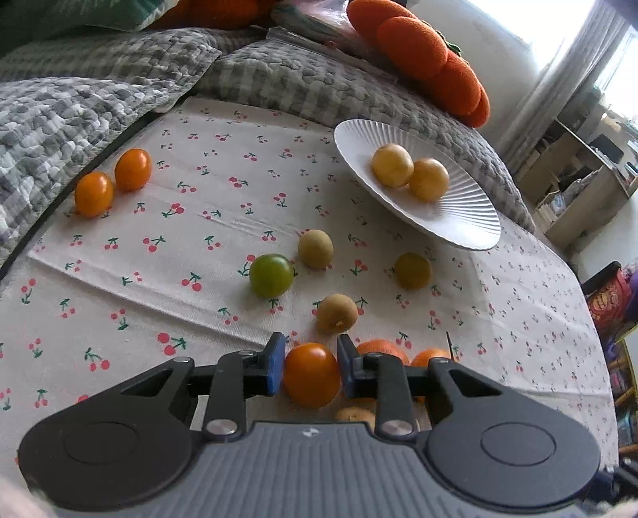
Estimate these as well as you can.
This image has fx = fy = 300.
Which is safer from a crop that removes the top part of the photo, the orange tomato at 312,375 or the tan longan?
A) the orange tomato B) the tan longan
A)

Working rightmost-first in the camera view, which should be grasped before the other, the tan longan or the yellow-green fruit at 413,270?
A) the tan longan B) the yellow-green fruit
B)

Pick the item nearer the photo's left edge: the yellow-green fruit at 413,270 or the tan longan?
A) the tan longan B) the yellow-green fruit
A)

